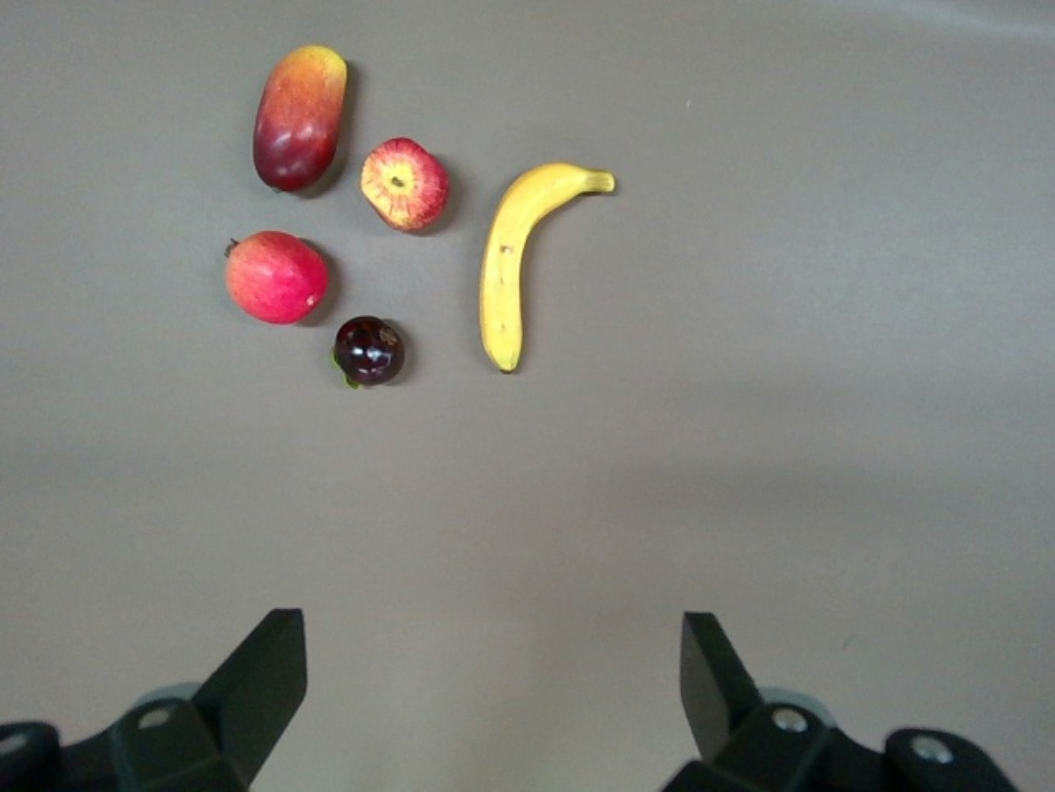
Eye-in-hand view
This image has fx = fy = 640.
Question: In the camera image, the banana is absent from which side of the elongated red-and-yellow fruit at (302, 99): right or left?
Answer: left

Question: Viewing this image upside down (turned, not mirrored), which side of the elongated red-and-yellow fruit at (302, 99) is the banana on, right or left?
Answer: left

